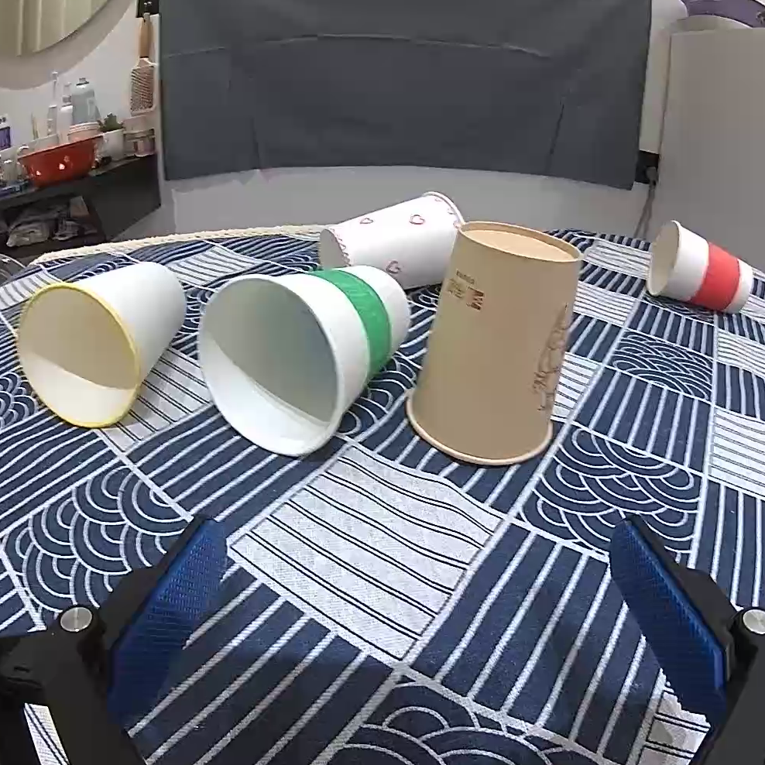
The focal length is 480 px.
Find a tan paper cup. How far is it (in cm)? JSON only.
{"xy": [499, 347], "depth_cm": 17.3}
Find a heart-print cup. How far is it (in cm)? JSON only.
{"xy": [394, 242], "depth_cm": 30.6}
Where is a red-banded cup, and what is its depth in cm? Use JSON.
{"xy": [699, 269], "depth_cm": 35.2}
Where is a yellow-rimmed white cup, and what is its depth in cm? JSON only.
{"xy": [96, 347], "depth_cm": 19.7}
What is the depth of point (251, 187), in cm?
96.2
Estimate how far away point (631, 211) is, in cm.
110.0
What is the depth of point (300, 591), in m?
0.14
